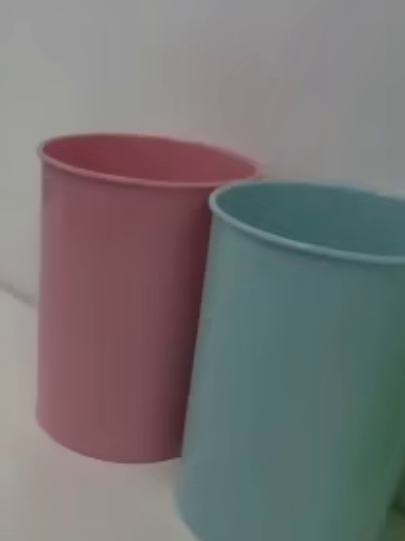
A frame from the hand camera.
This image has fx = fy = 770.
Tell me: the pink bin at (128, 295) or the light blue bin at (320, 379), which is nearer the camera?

the light blue bin

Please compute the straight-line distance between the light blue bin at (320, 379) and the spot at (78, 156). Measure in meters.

0.292m

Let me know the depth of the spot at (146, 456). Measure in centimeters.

58.2cm

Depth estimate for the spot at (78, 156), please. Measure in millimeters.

624mm

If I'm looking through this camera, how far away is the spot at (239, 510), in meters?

0.479m

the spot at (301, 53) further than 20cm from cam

yep

